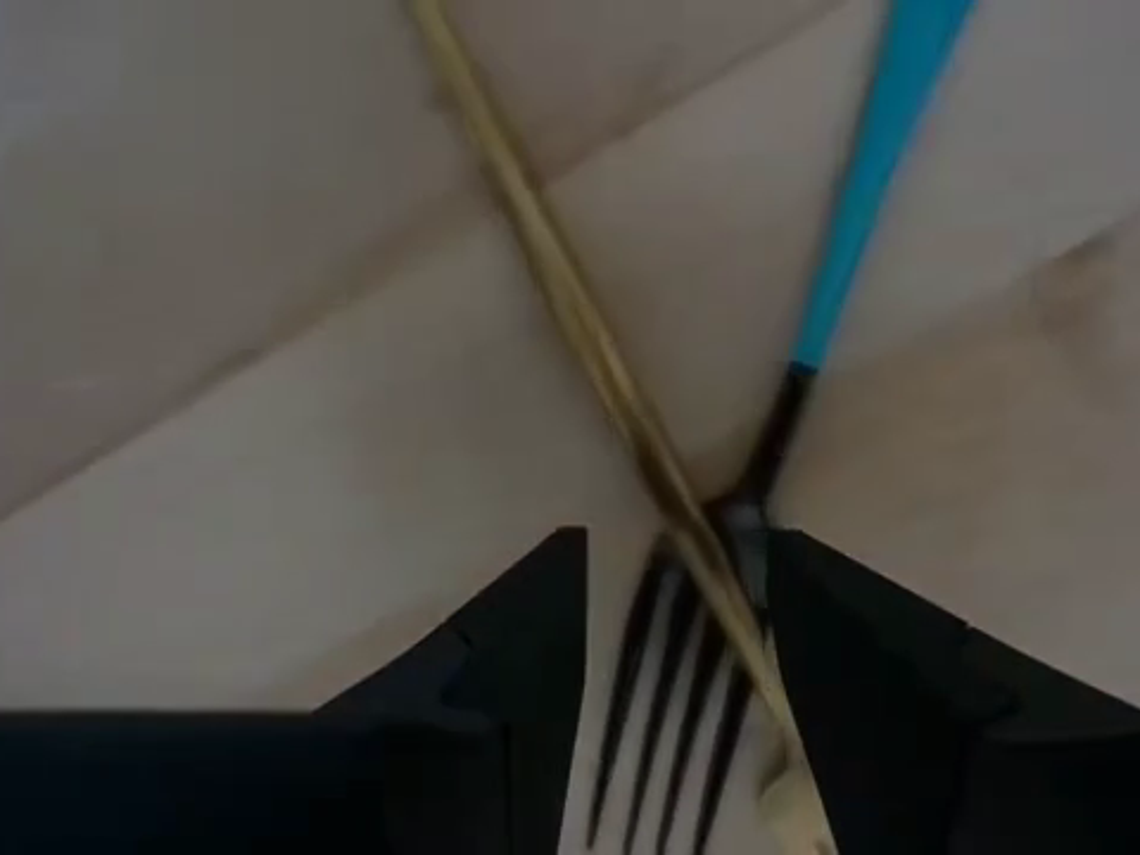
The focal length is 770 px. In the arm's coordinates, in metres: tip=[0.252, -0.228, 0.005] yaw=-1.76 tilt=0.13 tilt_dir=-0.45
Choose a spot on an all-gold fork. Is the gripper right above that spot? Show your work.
All-gold fork: at (542, 262)
Spot straight below the gripper: (678, 534)
Offset right in the picture ≈ -0.020 m
Offset up in the picture ≈ 0.043 m
Picture right, in the arm's axes = (cos(yaw), sin(yaw)) = (cos(-1.76), sin(-1.76)) = (-0.188, -0.982)
Picture up, in the arm's axes = (-sin(yaw), cos(yaw)) = (0.982, -0.188)
Move = offset right × picture right + offset up × picture up = -0.020 × (-0.188, -0.982) + 0.043 × (0.982, -0.188) = (0.046, 0.012) m
Goal = tip + move = (0.252, -0.228) + (0.046, 0.012) = (0.298, -0.216) m
Length of the move = √(0.046² + 0.012²) = 0.048 m
Lined up (within 0.02 m)? 0.048 ≥ 0.02, so no
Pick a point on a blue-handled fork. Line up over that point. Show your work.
Blue-handled fork: at (863, 165)
Spot straight below the gripper: (678, 534)
Offset right in the picture ≈ 0.026 m
Offset up in the picture ≈ 0.056 m
Picture right, in the arm's axes = (cos(yaw), sin(yaw)) = (cos(-1.76), sin(-1.76)) = (-0.188, -0.982)
Picture up, in the arm's axes = (-sin(yaw), cos(yaw)) = (0.982, -0.188)
Move = offset right × picture right + offset up × picture up = 0.026 × (-0.188, -0.982) + 0.056 × (0.982, -0.188) = (0.050, -0.036) m
Goal = tip + move = (0.252, -0.228) + (0.050, -0.036) = (0.302, -0.264) m
Length of the move = √(0.050² + (-0.036)²) = 0.062 m
Lined up before the move (within 0.02 m)? 0.062 ≥ 0.02, so no
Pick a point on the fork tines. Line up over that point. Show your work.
Fork tines: at (654, 685)
Spot straight below the gripper: (678, 534)
Offset right in the picture ≈ -0.004 m
Offset up in the picture ≈ -0.027 m
Picture right, in the arm's axes = (cos(yaw), sin(yaw)) = (cos(-1.76), sin(-1.76)) = (-0.188, -0.982)
Picture up, in the arm's axes = (-sin(yaw), cos(yaw)) = (0.982, -0.188)
Move = offset right × picture right + offset up × picture up = -0.004 × (-0.188, -0.982) + (-0.027) × (0.982, -0.188) = (-0.026, 0.009) m
Goal = tip + move = (0.252, -0.228) + (-0.026, 0.009) = (0.226, -0.219) m
Length of the move = √((-0.026)² + 0.009²) = 0.028 m
Lined up before the move (within 0.02 m)? 0.028 ≥ 0.02, so no
